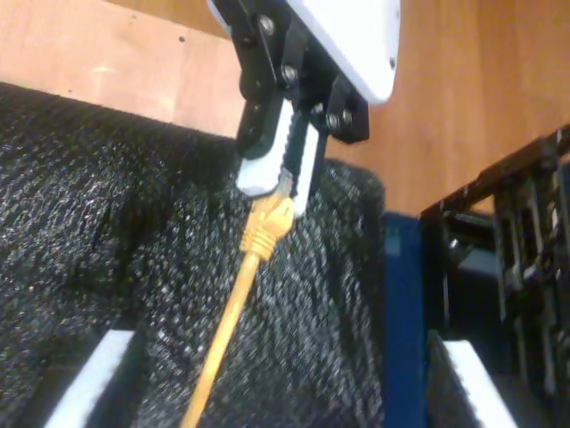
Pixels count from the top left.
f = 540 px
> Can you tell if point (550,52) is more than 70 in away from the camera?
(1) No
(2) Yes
(2)
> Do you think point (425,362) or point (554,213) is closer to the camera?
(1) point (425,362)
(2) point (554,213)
(2)
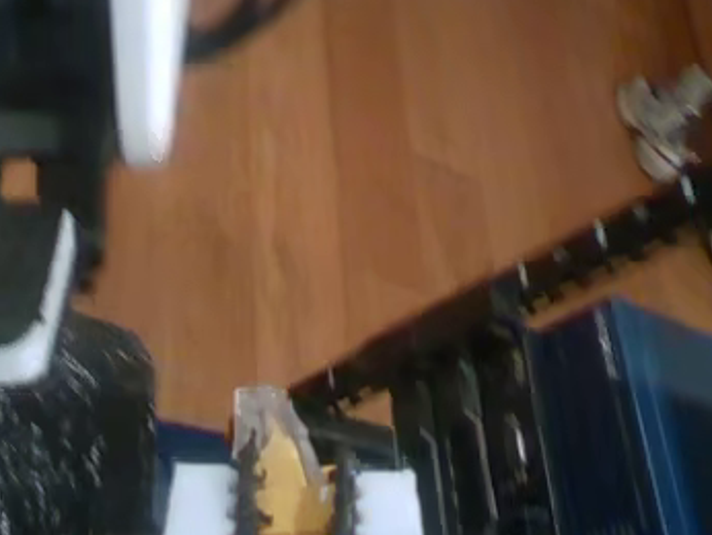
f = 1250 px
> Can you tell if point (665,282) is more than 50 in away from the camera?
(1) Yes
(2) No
(1)
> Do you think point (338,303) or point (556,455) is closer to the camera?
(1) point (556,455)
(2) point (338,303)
(1)
